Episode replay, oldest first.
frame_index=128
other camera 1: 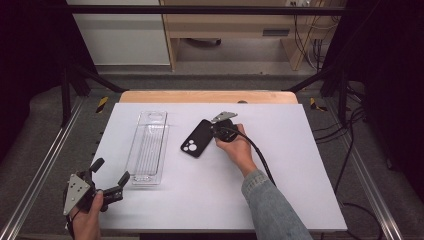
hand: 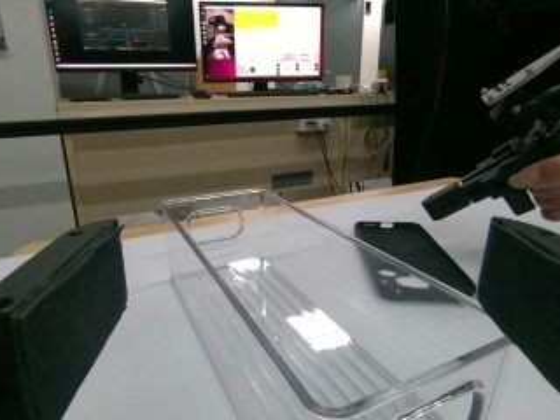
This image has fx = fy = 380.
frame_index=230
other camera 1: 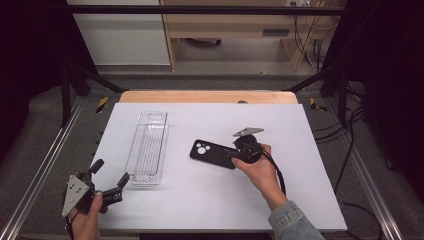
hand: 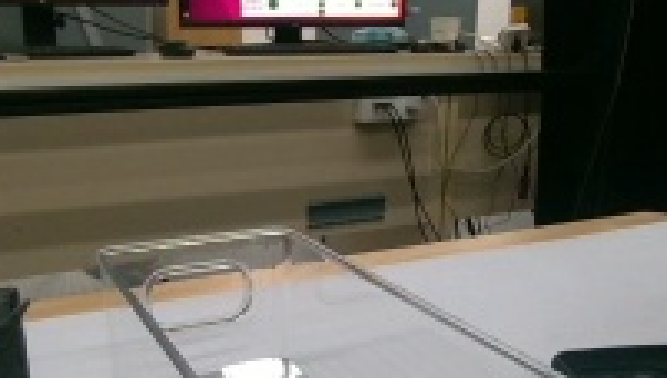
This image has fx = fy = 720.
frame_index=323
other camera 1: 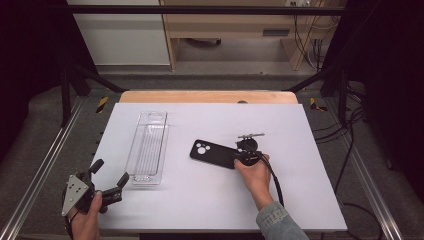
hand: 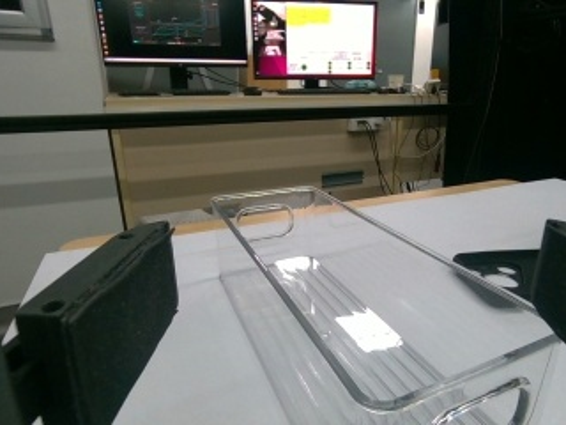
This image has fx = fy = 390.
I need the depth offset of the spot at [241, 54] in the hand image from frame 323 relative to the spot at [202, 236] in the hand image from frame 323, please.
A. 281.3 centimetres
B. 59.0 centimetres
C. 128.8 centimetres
C
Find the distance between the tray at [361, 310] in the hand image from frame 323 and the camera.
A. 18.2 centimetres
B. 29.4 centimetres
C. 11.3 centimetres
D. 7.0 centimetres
B
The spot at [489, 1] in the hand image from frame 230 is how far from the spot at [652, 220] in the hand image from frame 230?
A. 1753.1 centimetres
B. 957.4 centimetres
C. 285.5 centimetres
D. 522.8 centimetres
C
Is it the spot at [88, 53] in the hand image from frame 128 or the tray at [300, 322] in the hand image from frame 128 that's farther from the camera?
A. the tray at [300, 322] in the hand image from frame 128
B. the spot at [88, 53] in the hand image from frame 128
B
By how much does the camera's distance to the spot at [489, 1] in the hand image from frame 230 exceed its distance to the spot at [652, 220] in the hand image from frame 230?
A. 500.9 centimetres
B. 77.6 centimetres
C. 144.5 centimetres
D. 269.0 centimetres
D
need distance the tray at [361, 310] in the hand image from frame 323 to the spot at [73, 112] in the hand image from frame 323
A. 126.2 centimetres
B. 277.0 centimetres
A
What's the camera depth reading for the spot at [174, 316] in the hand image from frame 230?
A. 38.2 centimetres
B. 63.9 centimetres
A
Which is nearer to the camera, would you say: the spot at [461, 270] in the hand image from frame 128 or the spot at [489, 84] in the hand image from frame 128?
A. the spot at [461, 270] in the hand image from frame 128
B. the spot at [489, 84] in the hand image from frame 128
A
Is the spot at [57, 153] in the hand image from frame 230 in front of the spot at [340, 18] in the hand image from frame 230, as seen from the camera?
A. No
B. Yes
B
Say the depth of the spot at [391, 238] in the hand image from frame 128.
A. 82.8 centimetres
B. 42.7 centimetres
B
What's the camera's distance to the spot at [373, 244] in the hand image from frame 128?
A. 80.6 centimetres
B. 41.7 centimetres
B
